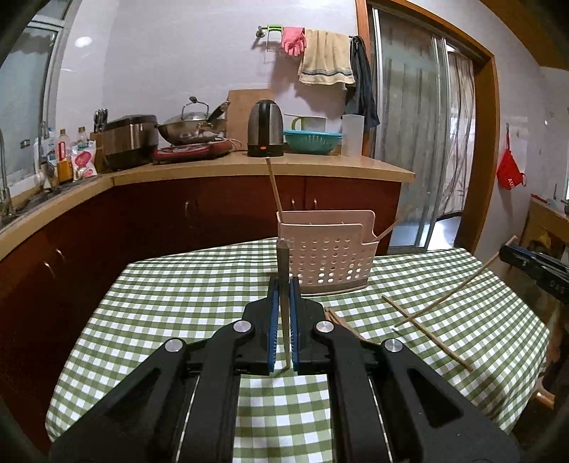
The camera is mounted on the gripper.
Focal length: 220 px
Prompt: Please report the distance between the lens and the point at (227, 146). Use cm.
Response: I'd say 90.1 cm.

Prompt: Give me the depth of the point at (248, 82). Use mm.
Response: About 1013 mm from the camera.

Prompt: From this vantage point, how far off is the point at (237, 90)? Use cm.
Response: Roughly 101.0 cm from the viewpoint.

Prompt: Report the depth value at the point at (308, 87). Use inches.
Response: Approximately 41.2 in.

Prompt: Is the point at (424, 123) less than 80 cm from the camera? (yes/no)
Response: no

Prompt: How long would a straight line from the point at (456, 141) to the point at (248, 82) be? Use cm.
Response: ~185.7 cm

